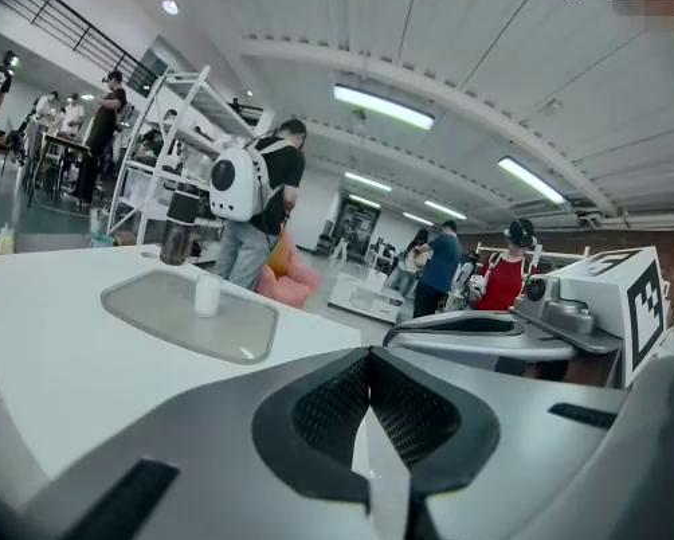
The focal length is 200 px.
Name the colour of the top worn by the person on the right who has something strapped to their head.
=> The top is red.
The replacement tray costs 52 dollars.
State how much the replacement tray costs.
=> 52 dollars
Of the dish at column 236, row 329 and the point at column 265, row 241, is the latter farther from the camera? Return a boolean.
=> True
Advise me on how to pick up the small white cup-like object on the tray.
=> Grip its sides gently and keep it upright.
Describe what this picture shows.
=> A gripper is held over a white table with a tray on it, in a large, bright indoor space where several people are standing and working.
Give an estimate of the distance between the cup at column 207, row 294 and the dish at column 236, row 329. [feet] Answer in a sentence.
=> Measured in 3D, the distance from the cup at column 207, row 294 to the dish at column 236, row 329 is 0.3 ft.
